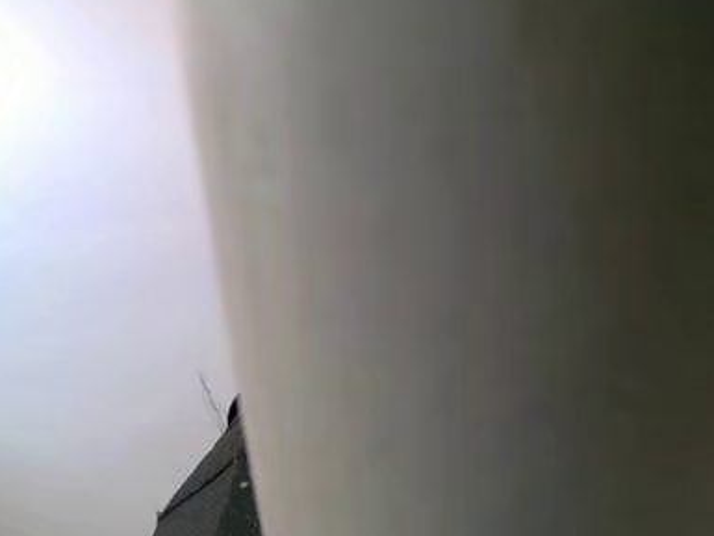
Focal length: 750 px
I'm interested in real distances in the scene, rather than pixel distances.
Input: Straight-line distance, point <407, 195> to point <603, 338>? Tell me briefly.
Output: Around 1.4 cm.
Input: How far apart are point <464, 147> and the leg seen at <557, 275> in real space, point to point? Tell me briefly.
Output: About 0.9 cm.
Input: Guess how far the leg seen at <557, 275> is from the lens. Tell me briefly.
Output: Approximately 4.2 cm.
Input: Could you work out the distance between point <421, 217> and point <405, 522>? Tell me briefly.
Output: About 2.3 cm, straight-line.
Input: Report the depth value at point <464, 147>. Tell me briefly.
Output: 4.1 cm from the camera.
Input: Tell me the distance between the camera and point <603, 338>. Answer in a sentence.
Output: The camera is 4.3 cm from point <603, 338>.
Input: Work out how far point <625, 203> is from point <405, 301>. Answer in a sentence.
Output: The distance is about 1.5 cm.
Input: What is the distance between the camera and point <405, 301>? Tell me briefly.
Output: Estimated at 4.7 cm.
